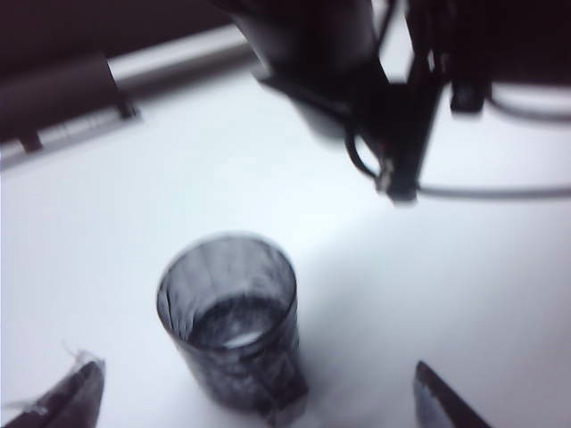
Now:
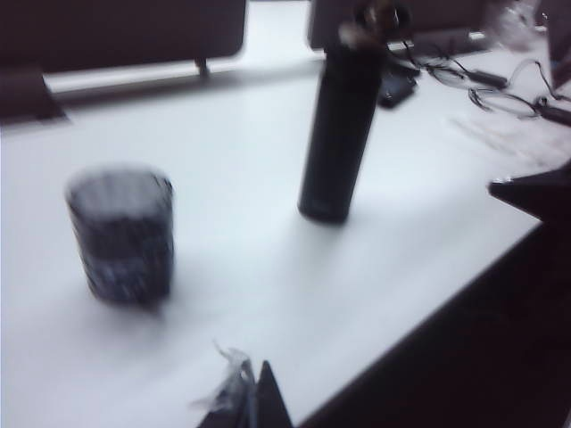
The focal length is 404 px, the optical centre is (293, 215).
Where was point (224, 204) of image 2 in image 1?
[339, 227]
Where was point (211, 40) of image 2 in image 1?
out of view
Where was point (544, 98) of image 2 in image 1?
out of view
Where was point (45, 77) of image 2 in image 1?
[111, 64]
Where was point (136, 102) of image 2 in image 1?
[212, 80]
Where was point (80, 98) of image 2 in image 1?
[150, 84]
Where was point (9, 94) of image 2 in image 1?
[74, 92]
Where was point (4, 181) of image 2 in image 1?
[83, 214]
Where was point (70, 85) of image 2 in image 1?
[137, 66]
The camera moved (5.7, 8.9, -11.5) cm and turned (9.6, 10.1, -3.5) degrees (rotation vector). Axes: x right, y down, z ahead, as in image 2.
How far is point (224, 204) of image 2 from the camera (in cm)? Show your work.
In image 1: (339, 227)
Lens distortion: small
With the camera's turn undone = (339, 227) rotated by (-9.6, -10.1, 3.5) degrees = (265, 296)
Disparity in y = 296 - 204 = 92 px
Pixels from centre = 296 - 215 = 81 px
Depth = (focal length * move down - pixels from centre * move ahead) / disparity = (404 * 8.9 - 81 * (-11.5)) / 92 = (3595.6 - (-931.5)) / 92 = 4527.1 / 92 = 49.2 cm
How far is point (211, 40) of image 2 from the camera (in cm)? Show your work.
In image 1: out of view, so can't triangulate
Depth by eye ~ 83.8 cm
